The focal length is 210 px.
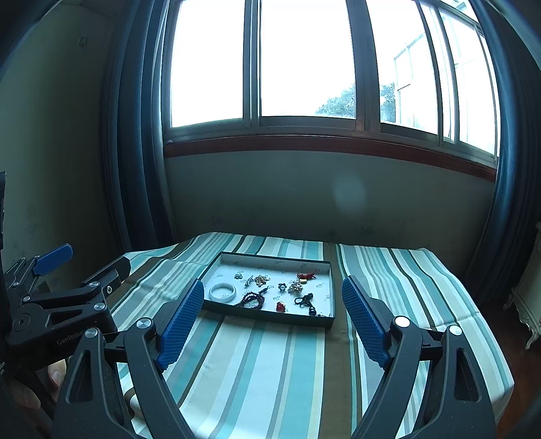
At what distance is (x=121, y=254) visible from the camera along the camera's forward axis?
907 millimetres

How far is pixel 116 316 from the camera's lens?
374mm

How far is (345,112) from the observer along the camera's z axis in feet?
2.965

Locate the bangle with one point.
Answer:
[222,292]

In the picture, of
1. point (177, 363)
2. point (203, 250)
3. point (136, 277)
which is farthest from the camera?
point (203, 250)

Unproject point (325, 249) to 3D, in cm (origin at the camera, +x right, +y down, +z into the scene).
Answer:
(18.9, 8.4, 72.3)

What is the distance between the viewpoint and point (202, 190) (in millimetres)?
1038

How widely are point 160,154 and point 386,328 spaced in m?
1.148

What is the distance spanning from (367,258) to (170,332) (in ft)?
2.289

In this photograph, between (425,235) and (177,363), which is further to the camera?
(425,235)

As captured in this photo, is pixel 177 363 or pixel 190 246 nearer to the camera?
pixel 177 363

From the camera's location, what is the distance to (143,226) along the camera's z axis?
3.007 ft

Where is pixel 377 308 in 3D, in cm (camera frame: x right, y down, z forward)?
(5.2, 4.1, 8.7)

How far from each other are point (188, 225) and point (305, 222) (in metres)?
0.666

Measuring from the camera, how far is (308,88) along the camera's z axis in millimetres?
884

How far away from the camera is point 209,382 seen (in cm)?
27.0

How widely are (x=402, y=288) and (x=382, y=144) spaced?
63.9cm

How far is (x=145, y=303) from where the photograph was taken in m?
0.432
